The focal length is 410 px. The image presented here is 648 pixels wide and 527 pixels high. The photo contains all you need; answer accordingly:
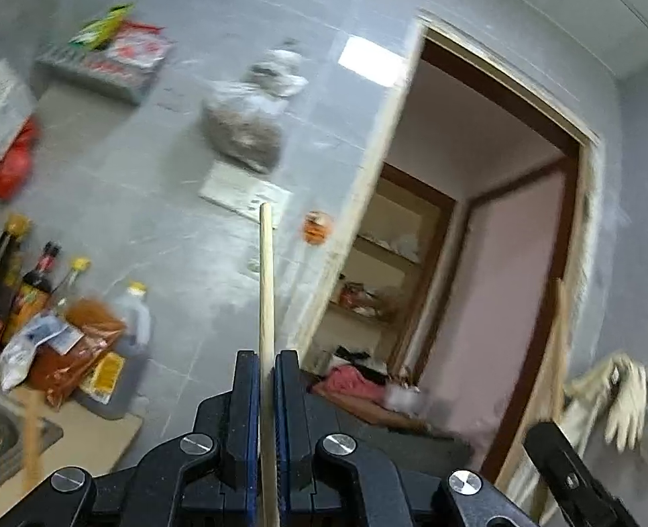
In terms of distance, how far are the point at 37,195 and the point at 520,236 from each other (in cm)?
175.6

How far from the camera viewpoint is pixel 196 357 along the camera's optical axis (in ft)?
2.52

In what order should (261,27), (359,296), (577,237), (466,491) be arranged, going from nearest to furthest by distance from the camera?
(466,491), (261,27), (577,237), (359,296)

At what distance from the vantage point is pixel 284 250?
2.734ft

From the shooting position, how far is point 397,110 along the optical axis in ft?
3.14

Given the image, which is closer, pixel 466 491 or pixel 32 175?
pixel 466 491

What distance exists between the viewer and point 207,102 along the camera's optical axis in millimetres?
736

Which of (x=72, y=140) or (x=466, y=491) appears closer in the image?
(x=466, y=491)

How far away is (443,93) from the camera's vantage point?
6.125ft

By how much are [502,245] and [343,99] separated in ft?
4.02

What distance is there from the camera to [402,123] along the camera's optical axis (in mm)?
2250

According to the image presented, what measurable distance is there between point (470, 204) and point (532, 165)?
573mm

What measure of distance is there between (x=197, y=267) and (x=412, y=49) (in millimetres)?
787

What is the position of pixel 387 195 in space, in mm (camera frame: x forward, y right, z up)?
(2379, 377, 397)

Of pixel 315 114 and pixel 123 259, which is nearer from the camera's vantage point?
pixel 123 259

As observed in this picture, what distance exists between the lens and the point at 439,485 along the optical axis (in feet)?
0.23

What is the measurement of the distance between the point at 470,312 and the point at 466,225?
1.961 ft

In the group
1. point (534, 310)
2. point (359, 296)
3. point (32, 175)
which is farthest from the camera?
point (359, 296)

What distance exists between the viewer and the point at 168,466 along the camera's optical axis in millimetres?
68

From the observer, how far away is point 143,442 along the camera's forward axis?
720 mm

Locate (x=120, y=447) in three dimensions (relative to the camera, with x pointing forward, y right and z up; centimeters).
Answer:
(55.1, -31.4, -29.9)

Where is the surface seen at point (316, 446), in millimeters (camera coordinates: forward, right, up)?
(81, -1, -38)

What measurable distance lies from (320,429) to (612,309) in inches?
50.02
